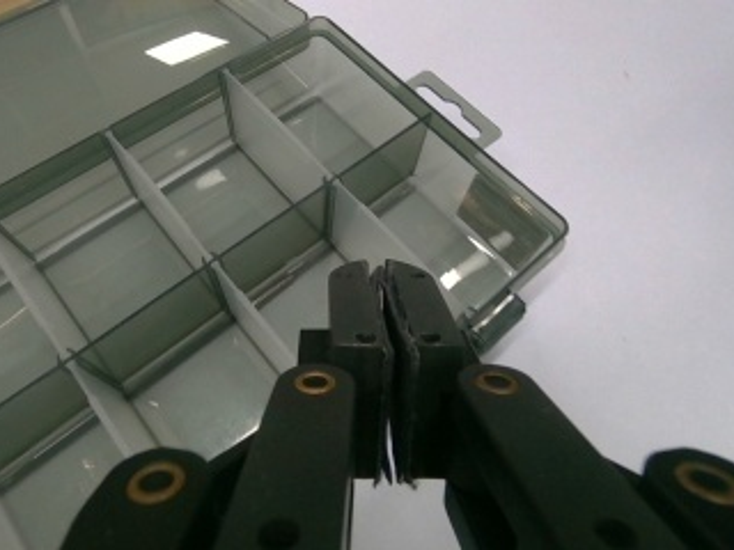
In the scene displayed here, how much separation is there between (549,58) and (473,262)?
13.0 centimetres

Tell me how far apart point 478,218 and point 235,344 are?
10.4cm

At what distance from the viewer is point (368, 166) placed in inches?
6.88

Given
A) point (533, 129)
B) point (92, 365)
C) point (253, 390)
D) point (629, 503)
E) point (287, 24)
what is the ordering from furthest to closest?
point (533, 129), point (287, 24), point (253, 390), point (92, 365), point (629, 503)

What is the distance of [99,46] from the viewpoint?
0.731 feet

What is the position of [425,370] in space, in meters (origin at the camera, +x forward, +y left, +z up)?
(0.073, -0.008, -0.014)

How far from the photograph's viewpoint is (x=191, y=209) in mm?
197

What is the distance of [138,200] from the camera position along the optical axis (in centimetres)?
19.5

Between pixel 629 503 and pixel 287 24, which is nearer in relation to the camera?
pixel 629 503

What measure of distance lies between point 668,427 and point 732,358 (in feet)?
0.137

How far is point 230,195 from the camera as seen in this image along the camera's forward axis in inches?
7.96

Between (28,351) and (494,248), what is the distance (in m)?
0.178

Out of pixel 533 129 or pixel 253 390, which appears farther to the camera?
pixel 533 129

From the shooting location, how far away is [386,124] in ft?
0.663

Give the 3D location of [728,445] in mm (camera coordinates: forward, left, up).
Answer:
(186, -127, -60)

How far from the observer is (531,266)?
161mm

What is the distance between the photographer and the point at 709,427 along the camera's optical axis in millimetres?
188

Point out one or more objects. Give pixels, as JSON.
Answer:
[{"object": "smoky clear plastic compartment box", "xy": [184, 46]}]
